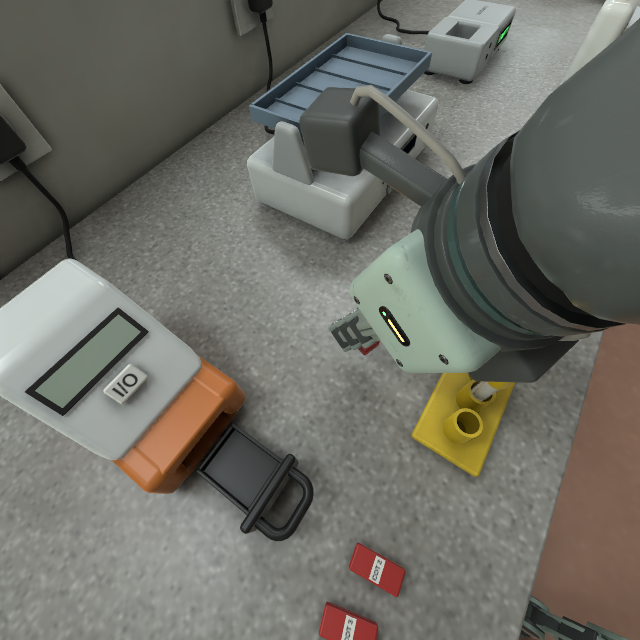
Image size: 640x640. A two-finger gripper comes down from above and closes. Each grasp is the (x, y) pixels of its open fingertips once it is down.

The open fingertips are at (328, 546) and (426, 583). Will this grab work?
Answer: Yes

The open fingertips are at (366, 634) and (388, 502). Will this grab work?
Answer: No

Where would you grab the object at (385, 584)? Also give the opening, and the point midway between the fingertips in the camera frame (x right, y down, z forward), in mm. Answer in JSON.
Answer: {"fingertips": [[365, 599], [385, 537]], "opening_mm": 41, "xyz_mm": [41, 184, 240]}

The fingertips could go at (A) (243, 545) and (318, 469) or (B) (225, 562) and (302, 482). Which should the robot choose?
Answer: A

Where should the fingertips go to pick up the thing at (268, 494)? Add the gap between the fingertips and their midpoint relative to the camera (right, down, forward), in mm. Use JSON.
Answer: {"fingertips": [[260, 481], [317, 527]], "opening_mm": 57, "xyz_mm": [-25, 146, 256]}

